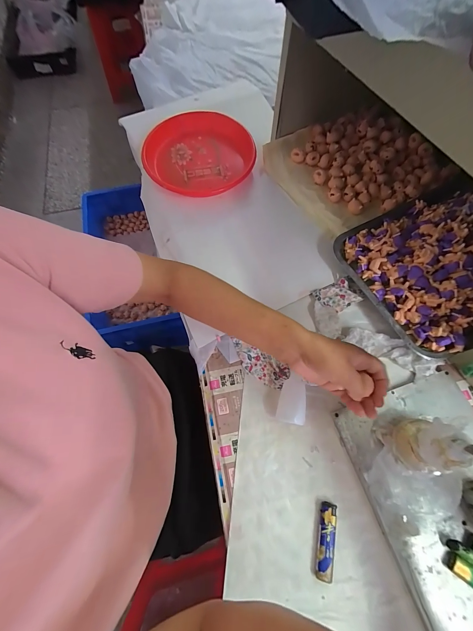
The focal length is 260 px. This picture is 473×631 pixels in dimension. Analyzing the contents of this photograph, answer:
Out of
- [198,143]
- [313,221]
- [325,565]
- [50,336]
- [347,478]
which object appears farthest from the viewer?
[198,143]

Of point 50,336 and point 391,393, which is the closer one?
point 50,336

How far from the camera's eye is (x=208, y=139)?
24.24 inches

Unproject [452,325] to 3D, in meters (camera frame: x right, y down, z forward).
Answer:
(0.332, 0.015, 0.396)

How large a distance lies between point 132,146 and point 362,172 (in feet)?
1.677

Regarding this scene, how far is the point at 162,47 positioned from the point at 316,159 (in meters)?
0.522

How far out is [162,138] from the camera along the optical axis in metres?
0.589

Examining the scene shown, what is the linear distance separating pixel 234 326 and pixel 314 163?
42.5 cm

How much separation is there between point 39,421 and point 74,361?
0.051 meters

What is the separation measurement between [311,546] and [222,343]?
0.963ft

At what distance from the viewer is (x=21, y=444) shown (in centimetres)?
18.3

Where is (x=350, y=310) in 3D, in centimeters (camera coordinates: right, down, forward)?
(19.9, -0.8, 45.0)

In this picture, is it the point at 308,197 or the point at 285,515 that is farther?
the point at 308,197

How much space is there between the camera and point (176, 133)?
601 mm

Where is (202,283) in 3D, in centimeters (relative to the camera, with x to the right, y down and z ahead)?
(-4.9, -4.6, 37.4)

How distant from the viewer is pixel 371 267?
1.409 ft

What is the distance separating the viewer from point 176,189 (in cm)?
52.6

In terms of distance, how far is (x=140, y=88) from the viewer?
0.713 metres

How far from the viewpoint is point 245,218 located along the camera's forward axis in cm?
55.3

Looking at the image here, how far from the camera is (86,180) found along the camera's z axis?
5.315 feet

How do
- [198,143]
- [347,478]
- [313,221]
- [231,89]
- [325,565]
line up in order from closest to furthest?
1. [325,565]
2. [347,478]
3. [313,221]
4. [198,143]
5. [231,89]

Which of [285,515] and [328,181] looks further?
[328,181]

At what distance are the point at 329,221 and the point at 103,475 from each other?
0.534 metres
